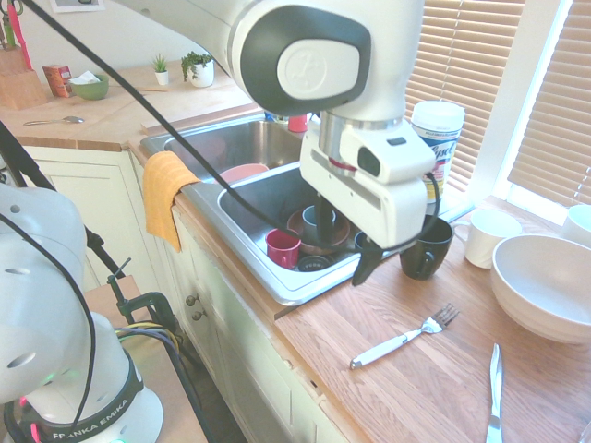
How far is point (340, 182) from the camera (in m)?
0.425
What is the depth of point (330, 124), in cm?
36.8
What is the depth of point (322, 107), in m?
0.305
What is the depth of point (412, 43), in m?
0.315
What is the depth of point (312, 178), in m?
0.482
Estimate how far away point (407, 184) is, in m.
0.349
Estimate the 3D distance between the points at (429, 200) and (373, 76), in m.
0.129
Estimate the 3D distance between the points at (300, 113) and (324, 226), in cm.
22.2
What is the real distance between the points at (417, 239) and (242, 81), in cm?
22.6
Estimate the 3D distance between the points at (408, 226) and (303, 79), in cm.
17.0
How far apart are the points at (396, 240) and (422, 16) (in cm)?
19.9
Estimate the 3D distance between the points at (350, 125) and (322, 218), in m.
0.172
